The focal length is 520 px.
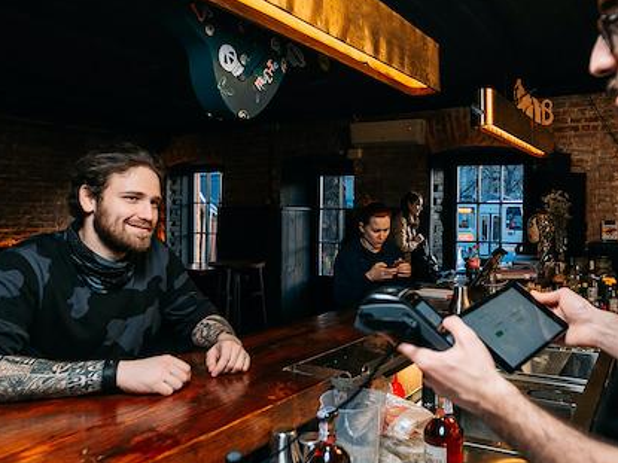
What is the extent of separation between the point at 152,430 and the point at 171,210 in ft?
30.6

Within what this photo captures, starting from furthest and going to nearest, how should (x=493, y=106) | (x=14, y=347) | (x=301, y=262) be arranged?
(x=301, y=262), (x=493, y=106), (x=14, y=347)

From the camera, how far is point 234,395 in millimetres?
1601

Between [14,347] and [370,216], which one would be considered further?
[370,216]

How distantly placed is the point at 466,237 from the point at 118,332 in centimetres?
563

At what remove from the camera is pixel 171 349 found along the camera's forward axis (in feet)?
9.06

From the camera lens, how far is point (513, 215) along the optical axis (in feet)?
22.2

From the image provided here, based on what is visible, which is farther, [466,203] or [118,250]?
[466,203]

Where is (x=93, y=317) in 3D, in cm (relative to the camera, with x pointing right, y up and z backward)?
(-85, -35, -230)

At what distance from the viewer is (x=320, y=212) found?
8881mm

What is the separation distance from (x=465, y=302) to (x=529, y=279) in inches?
48.8

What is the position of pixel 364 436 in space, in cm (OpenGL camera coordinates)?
(15, -53, -136)

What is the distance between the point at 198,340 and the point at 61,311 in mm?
528

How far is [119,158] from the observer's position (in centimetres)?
231

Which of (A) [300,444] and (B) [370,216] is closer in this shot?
(A) [300,444]

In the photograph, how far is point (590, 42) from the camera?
439 centimetres

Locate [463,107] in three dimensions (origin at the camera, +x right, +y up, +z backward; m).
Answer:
(2.21, 1.74, -7.08)

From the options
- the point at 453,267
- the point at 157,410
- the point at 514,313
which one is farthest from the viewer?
the point at 453,267

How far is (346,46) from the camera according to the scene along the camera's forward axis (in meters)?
2.07

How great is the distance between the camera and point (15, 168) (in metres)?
8.73

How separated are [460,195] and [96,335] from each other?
584 centimetres

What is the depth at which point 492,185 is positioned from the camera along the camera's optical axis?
695 cm

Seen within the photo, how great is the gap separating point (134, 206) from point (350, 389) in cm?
124
